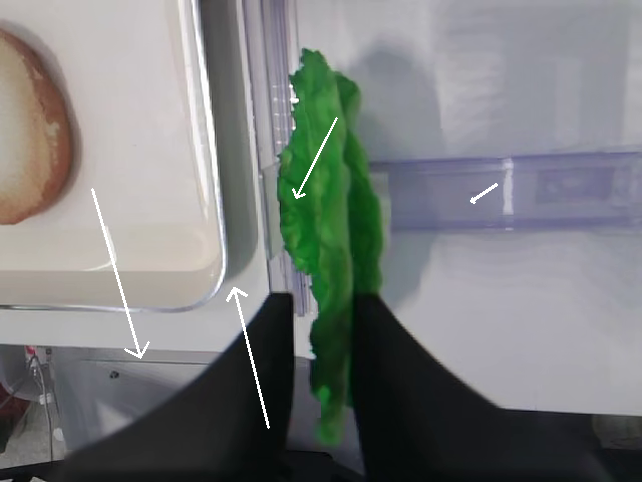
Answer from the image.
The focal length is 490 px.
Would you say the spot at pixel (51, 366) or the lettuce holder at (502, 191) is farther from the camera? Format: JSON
{"estimate": "spot at pixel (51, 366)"}

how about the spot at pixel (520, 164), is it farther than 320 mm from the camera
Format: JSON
{"estimate": false}

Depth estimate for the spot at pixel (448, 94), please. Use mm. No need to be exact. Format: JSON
{"estimate_mm": 212}

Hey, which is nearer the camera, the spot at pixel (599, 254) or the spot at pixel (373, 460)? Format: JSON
{"estimate": "spot at pixel (373, 460)"}

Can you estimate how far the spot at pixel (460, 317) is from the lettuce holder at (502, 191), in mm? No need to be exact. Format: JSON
{"estimate_mm": 66}

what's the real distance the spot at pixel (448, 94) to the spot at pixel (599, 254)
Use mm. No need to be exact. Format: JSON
{"estimate_mm": 99}

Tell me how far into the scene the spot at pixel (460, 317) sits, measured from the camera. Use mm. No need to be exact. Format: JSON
{"estimate_mm": 242}

